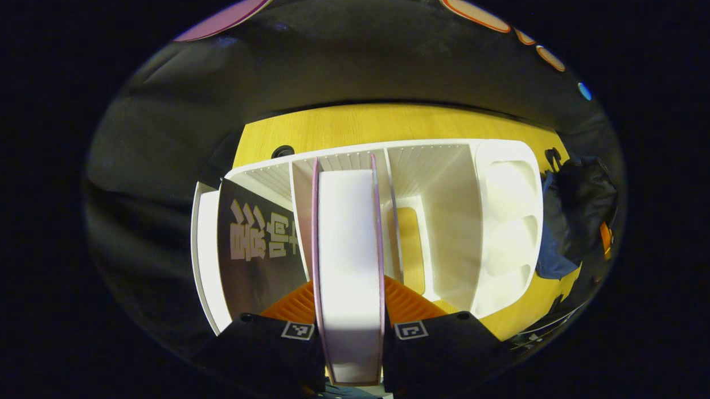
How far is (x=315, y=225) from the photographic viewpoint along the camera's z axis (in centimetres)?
9.9

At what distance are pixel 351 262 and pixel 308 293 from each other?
4.2 cm

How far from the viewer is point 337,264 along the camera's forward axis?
0.302 ft

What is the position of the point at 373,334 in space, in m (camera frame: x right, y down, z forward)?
(0.011, 0.087, 0.075)

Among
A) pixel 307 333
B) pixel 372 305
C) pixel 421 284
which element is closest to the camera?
pixel 307 333

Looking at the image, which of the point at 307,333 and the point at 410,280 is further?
the point at 410,280

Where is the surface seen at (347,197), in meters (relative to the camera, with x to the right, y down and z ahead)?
(-0.004, -0.001, 0.106)

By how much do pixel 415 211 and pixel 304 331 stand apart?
0.915ft

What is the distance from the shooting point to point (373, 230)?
10.1 cm

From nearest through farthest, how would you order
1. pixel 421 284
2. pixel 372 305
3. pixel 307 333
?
pixel 307 333
pixel 372 305
pixel 421 284

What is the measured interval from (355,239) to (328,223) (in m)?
0.018

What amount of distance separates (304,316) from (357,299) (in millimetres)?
31

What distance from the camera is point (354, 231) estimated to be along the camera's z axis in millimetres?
99

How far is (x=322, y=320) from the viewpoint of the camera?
0.078 m

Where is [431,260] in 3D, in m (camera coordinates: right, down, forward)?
(0.136, 0.123, 0.288)

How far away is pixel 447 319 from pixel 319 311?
6.6 centimetres

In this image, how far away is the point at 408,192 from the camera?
281 millimetres

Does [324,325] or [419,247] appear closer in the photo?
[324,325]

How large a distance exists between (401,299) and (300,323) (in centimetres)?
6.0

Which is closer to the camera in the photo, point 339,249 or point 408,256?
point 339,249

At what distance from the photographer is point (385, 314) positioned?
3.12 inches

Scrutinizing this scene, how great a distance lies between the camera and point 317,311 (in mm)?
79

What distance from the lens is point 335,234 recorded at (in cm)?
9.8
